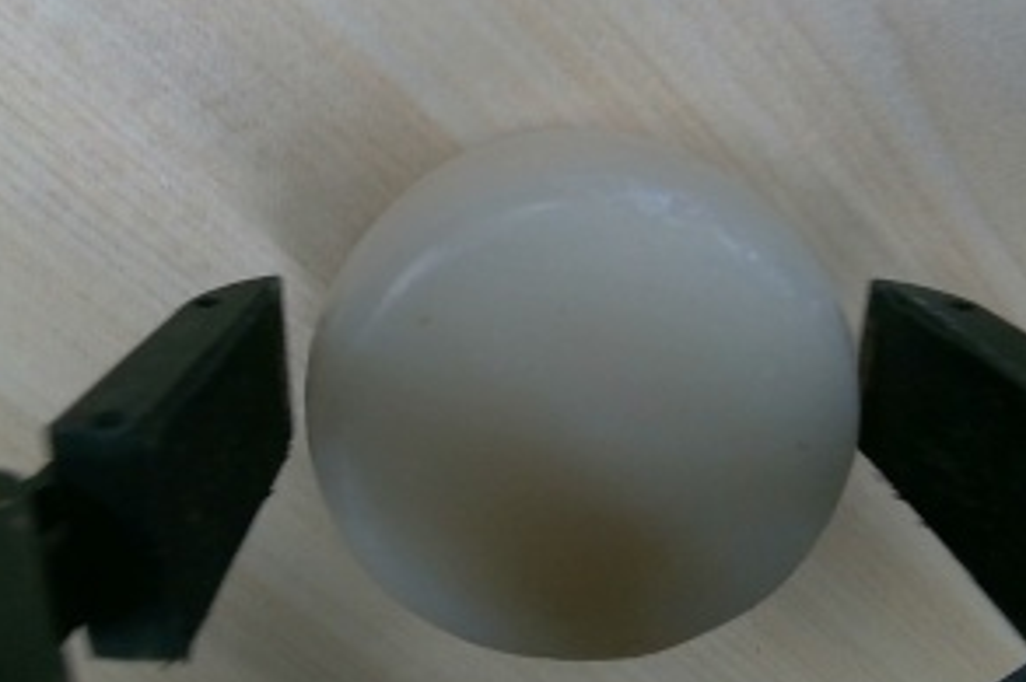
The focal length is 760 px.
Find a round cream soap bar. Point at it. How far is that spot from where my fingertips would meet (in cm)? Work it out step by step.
Where the fingertips would meet: pixel (566, 316), depth ≈ 11.2 cm
Round cream soap bar: pixel (583, 379), depth ≈ 7.3 cm
Forward = object depth - fingertip depth = 7.3 - 11.2 = -3.9 cm
Right of the fingertips ≈ -0.1 cm
Down from the fingertips ≈ 0.4 cm
Distance = sqrt(forward^2 + right^2 + down^2) = sqrt((-3.9)^2 + (-0.1)^2 + 0.4^2) = 3.9 cm
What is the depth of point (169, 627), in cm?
6.6
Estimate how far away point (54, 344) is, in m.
0.121
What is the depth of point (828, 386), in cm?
7.5
